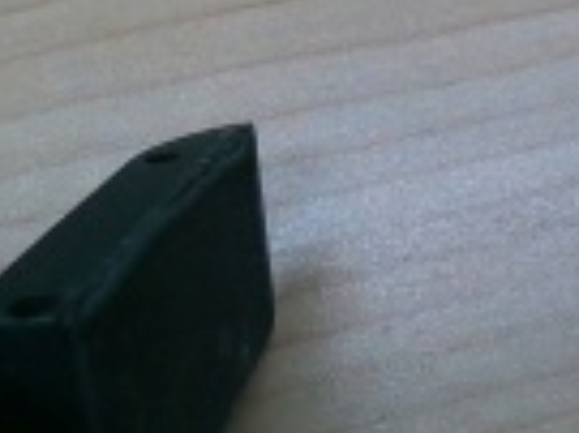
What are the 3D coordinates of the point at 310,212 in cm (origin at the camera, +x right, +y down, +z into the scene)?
(0.4, -0.1, 14.1)

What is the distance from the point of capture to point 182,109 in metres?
0.15

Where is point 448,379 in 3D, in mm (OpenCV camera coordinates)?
(22, 23, 130)

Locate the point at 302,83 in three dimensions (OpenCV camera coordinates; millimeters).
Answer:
(2, -20, 145)

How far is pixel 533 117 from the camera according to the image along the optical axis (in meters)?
0.14

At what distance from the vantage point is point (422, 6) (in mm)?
152

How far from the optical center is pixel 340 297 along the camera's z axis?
0.446 feet

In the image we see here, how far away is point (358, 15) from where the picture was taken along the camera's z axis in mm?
151

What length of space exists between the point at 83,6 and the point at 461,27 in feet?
0.19

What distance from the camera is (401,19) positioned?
151 millimetres

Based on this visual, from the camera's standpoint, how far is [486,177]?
0.14 metres

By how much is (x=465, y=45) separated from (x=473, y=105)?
12 millimetres

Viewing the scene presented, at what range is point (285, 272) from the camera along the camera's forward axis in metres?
0.14

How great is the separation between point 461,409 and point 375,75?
2.04 inches

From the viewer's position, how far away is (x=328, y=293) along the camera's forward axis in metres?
0.14
